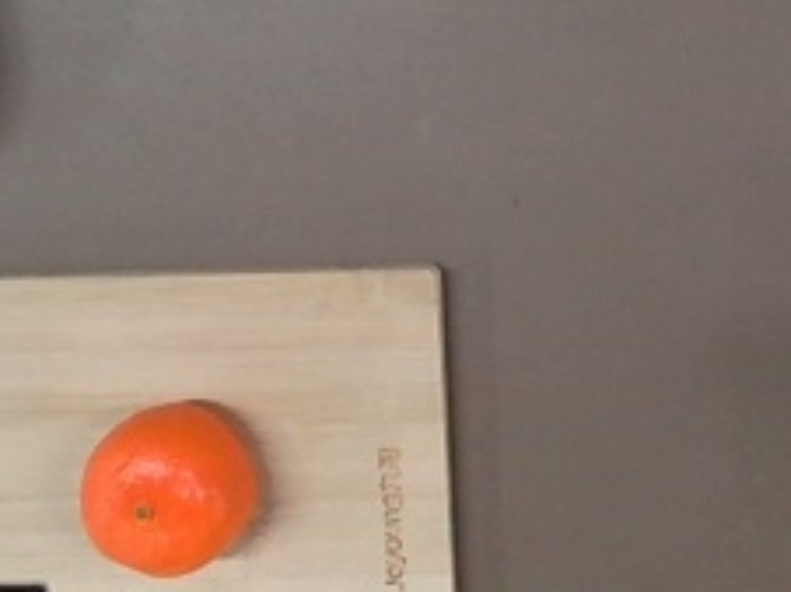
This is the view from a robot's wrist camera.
How much is the width of the orange at (173, 492)? Report lengths in centimetres.
7.5 cm.

How much distance separates the camera from the orange at (173, 492)? Report lengths in centimetres.
58.6 cm.

